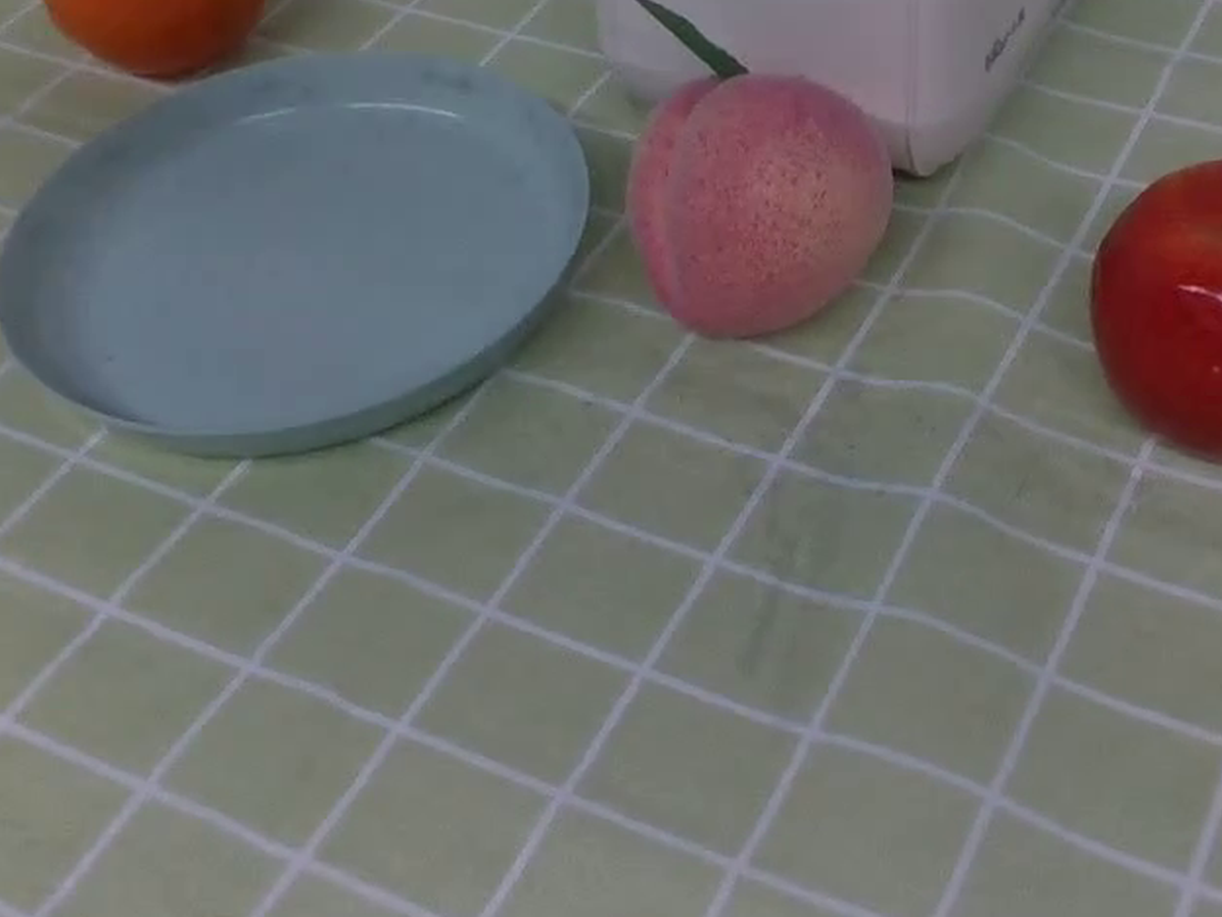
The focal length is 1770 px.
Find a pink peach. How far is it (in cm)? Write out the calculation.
Position in the image: (764, 159)
Endpoints: (629, 206), (890, 206)
Span in pixels = 890 - 629 = 261 px
True span ≈ 7.7 cm
Depth = focal length × true span / span in pixels = 1770 × 7.7 / 261 = 52.2 cm
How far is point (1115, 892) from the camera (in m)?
0.401
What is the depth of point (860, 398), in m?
0.523
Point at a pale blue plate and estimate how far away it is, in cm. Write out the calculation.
Position in the image: (286, 263)
Endpoints: (3, 327), (586, 181)
Span in pixels = √((586 - 3)² + (327 - 181)²) = 601 px
True span ≈ 18.5 cm
Depth = focal length × true span / span in pixels = 1770 × 18.5 / 601 = 54.5 cm
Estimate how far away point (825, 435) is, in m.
0.512
